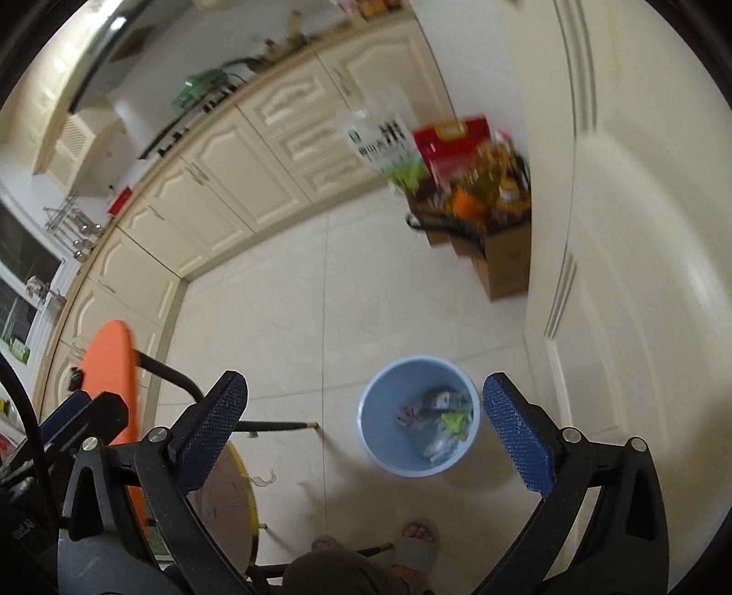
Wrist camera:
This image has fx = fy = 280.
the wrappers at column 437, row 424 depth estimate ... 0.649 m
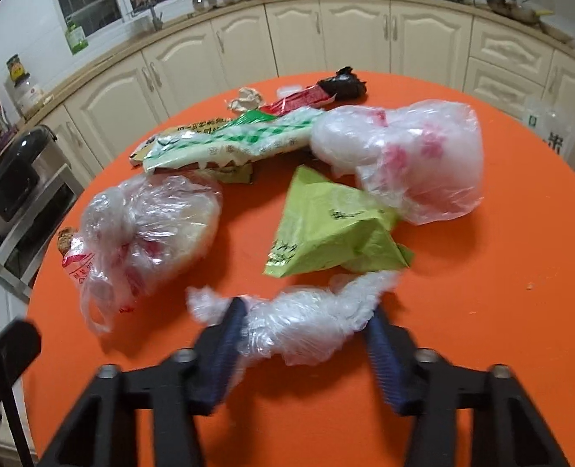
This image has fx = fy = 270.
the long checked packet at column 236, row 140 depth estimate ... 0.162 m
